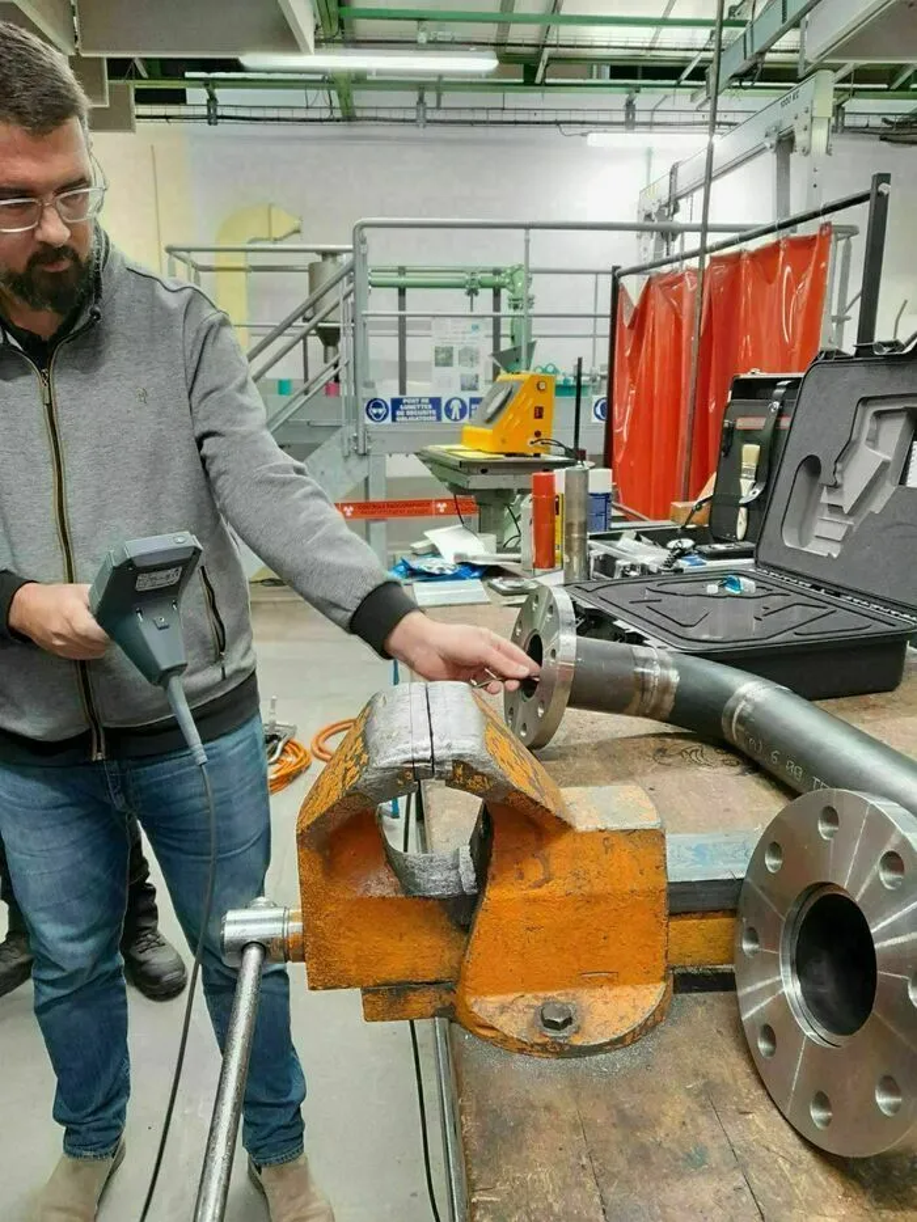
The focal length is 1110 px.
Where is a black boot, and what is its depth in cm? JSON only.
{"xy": [147, 935], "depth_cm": 173.6}
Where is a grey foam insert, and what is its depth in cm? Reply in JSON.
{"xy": [734, 616], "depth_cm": 131.8}
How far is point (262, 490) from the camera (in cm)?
115.0
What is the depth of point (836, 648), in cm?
125.6
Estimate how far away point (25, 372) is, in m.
1.13
